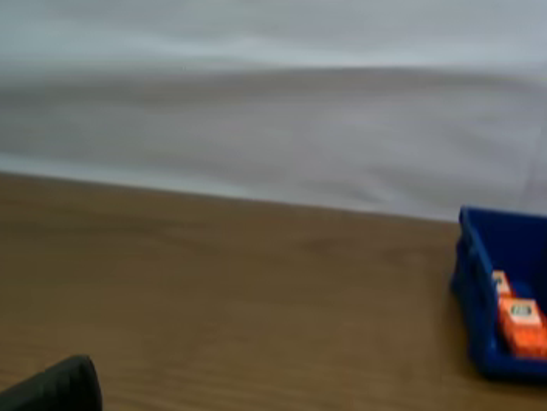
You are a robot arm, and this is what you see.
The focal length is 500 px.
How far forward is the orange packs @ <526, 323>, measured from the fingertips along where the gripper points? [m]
0.271 m.
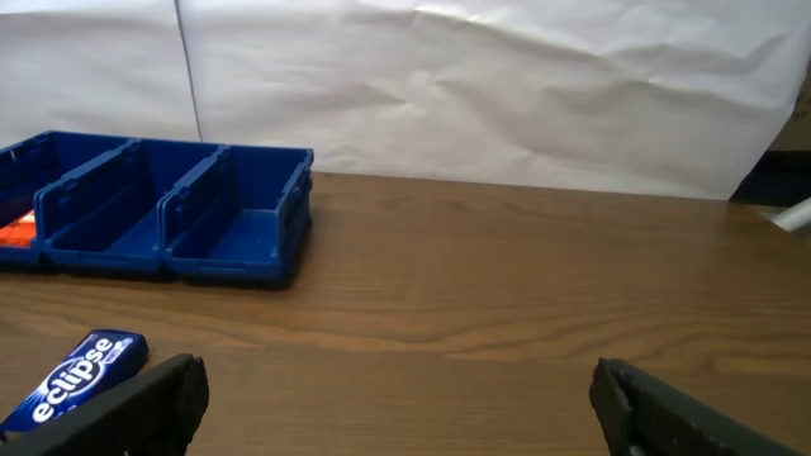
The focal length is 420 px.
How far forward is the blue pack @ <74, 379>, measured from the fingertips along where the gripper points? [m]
0.091 m.
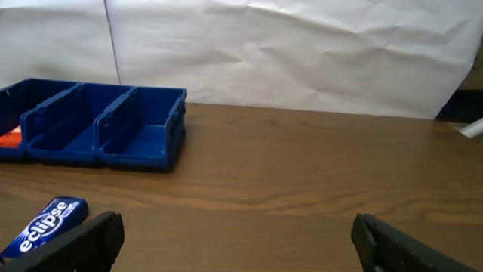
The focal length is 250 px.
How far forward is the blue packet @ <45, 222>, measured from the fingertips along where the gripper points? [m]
0.095 m.
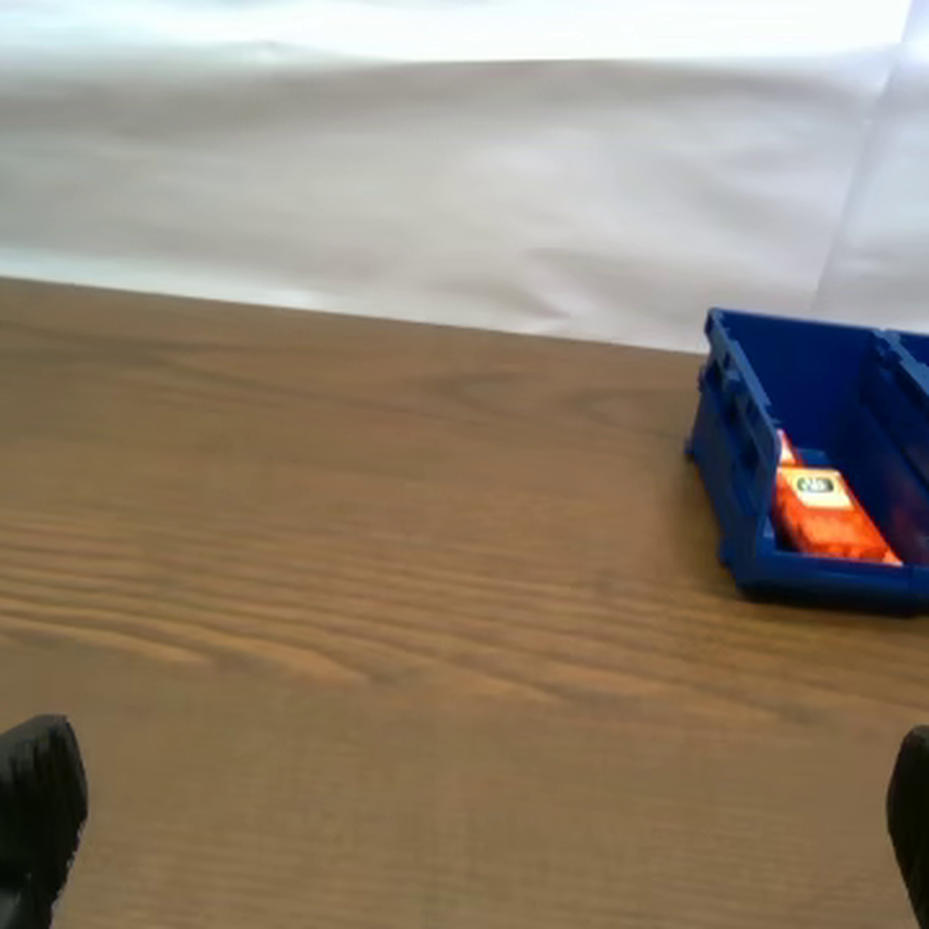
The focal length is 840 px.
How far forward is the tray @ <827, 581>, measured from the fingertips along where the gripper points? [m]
0.242 m.
